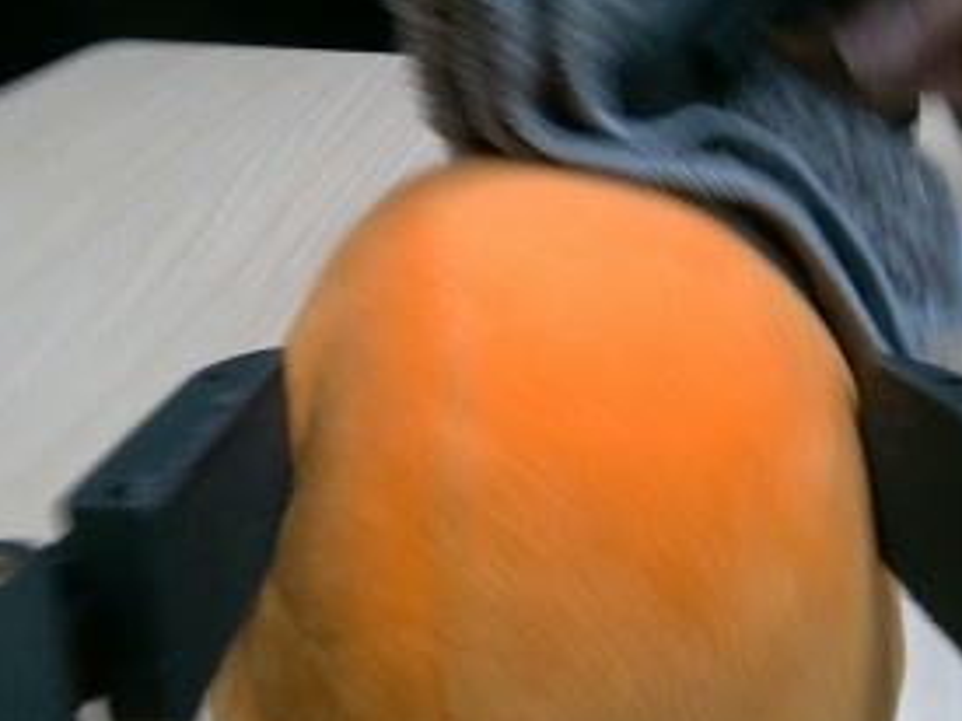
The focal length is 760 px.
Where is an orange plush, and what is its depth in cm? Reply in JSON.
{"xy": [578, 582], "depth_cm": 7.7}
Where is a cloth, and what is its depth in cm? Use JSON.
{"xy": [515, 96], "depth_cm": 11.0}
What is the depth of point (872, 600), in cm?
8.9
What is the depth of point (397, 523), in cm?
8.0
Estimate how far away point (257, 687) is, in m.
0.084
